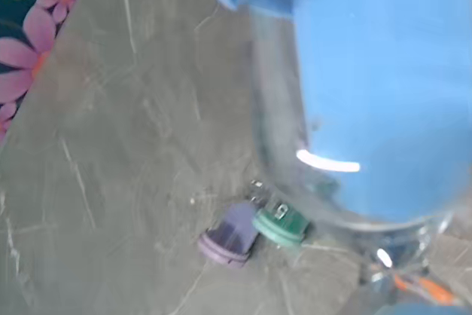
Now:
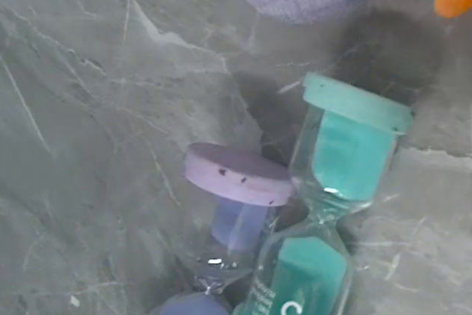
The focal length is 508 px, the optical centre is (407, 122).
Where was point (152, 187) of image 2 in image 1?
[241, 153]
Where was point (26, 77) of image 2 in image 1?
[199, 89]
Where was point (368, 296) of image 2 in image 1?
[323, 225]
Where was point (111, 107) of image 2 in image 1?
[233, 111]
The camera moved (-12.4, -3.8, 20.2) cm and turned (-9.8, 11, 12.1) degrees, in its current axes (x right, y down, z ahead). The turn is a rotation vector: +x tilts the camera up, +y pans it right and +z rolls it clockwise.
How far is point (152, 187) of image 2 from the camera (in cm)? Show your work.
In image 1: (241, 153)
Lens distortion: small
With the camera's turn undone = (241, 153) rotated by (9.8, -11, -12.1) degrees = (127, 113)
Disparity in y = 113 − 187 = -74 px
Pixels from centre = 113 − 122 = -9 px
Depth = (focal length × move down − pixels from centre × move ahead) / disparity = (508 × (-3.8) − (-9) × 20.2) / (-74) = (-1930.4 − (-181.8)) / (-74) = -1748.6 / (-74) = 23.6 cm
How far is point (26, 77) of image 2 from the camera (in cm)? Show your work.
In image 1: (199, 89)
Lens distortion: small
With the camera's turn undone = (199, 89) rotated by (9.8, -11, -12.1) degrees = (56, 54)
Disparity in x = 56 − 26 = 30 px
Pixels from centre = 56 − 407 = -351 px
Depth = (focal length × move right − pixels from centre × move ahead) / disparity = (508 × (-12.4) − (-351) × 20.2) / 30 = (-6299.2 − (-7090.2)) / 30 = 791 / 30 = 26.4 cm
